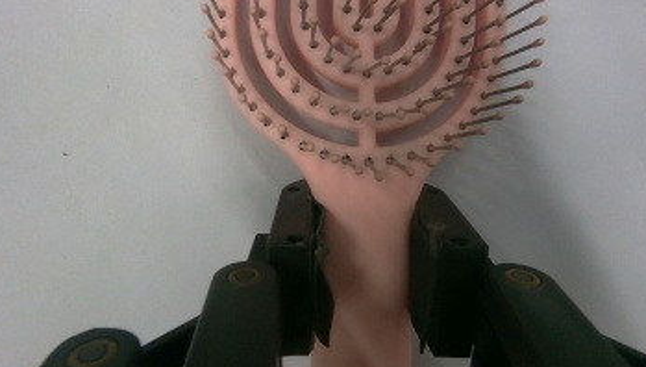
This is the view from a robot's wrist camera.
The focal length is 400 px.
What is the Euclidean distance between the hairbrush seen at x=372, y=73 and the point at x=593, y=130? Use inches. 2.8 in
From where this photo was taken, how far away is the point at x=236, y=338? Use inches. 2.1 in
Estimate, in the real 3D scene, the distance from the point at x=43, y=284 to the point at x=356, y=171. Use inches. 3.5 in
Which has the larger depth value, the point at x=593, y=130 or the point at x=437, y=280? The point at x=593, y=130
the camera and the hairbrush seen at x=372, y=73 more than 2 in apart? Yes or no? Yes
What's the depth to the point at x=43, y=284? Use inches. 4.1 in
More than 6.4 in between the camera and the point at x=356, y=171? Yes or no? No
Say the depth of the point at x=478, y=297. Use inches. 2.8 in
